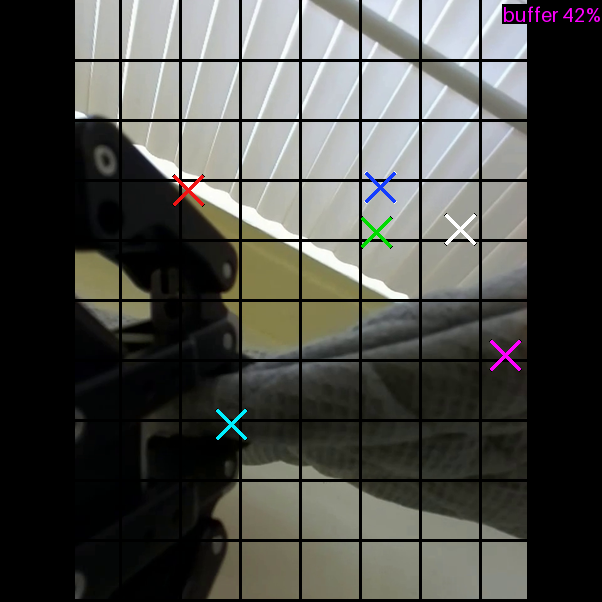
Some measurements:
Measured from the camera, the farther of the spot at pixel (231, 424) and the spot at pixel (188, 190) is the spot at pixel (188, 190).
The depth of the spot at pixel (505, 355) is 0.109 m.
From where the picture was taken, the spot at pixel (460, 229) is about 0.292 m away.
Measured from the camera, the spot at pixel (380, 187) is 0.288 m away.
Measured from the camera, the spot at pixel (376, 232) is 0.310 m away.
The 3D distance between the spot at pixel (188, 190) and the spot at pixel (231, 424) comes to 0.234 m.
